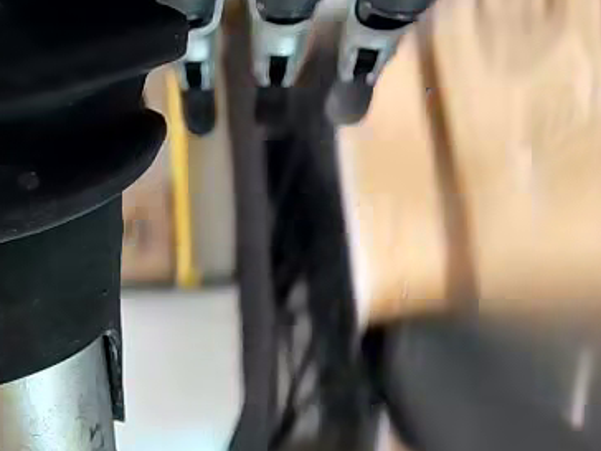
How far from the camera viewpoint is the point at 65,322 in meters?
0.070

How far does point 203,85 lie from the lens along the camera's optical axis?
148 millimetres

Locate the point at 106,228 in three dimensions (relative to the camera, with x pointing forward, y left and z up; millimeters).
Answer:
(70, 28, -1)

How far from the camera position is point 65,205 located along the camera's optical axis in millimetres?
56

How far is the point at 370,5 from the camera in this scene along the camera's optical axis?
11.1 cm

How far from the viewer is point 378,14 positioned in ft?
0.387

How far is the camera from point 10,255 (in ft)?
0.193

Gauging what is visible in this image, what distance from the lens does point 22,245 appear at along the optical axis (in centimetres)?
5.9

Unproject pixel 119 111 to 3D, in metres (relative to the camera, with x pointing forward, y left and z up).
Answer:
(0.063, 0.024, 0.015)

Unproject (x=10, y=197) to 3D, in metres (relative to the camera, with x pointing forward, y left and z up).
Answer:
(0.051, 0.032, 0.003)

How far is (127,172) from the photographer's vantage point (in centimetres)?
6.4

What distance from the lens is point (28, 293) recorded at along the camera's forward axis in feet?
0.206
